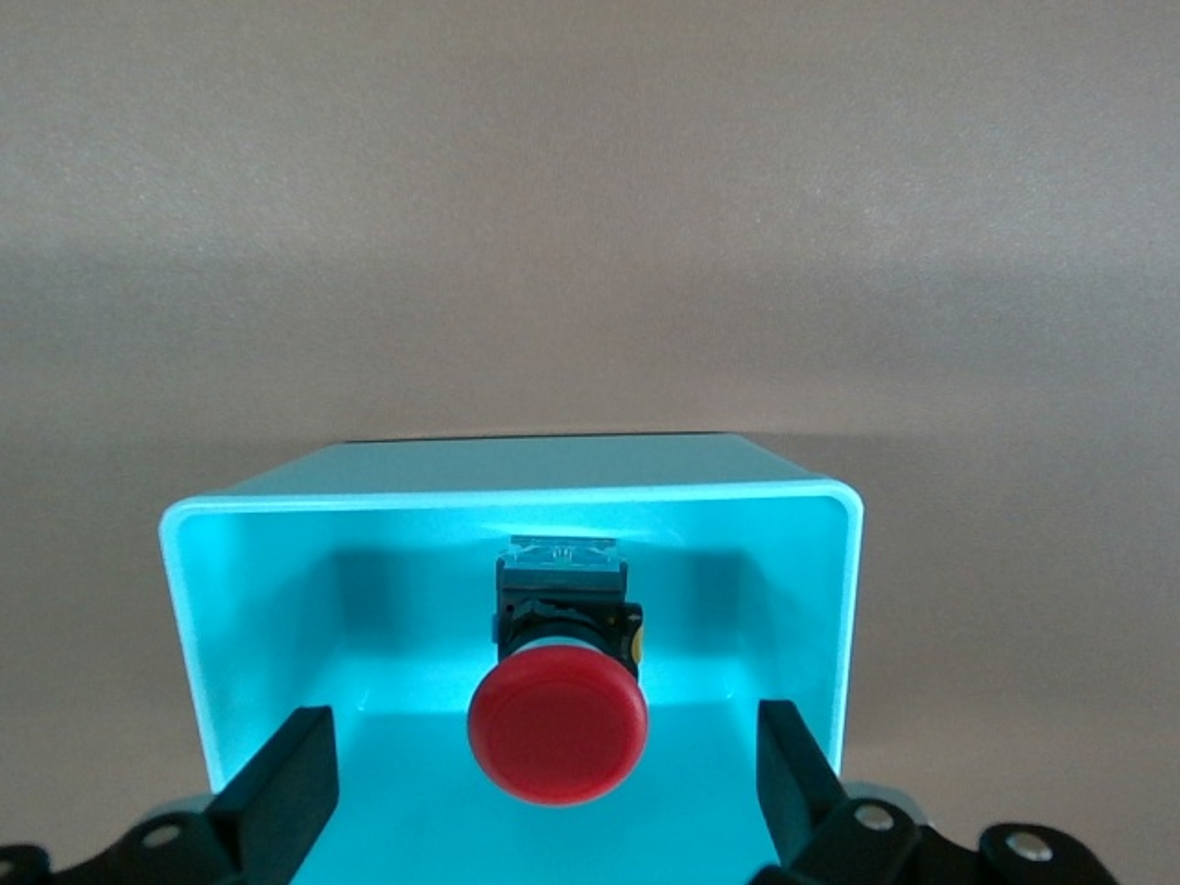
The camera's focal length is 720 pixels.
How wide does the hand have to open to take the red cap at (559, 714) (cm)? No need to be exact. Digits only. 4
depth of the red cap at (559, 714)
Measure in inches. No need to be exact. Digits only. 6
